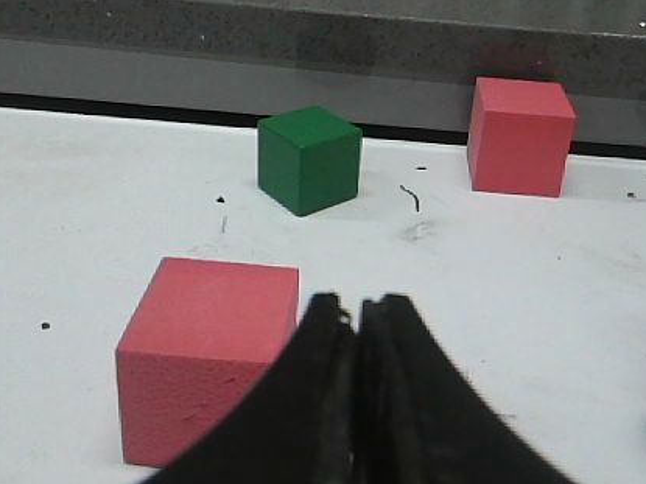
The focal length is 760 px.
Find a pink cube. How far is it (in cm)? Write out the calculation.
Pixel: (520, 131)
Edges: (516, 193), (525, 82)
Size in pixels = √((525 - 516)² + (193 - 82)²) = 111 px
Actual size ≈ 7.9 cm
Depth = focal length × actual size / size in pixels = 760 × 7.9 / 111 = 54.1 cm
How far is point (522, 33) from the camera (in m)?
0.540
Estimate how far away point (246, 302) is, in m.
0.300
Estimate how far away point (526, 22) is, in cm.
55.2
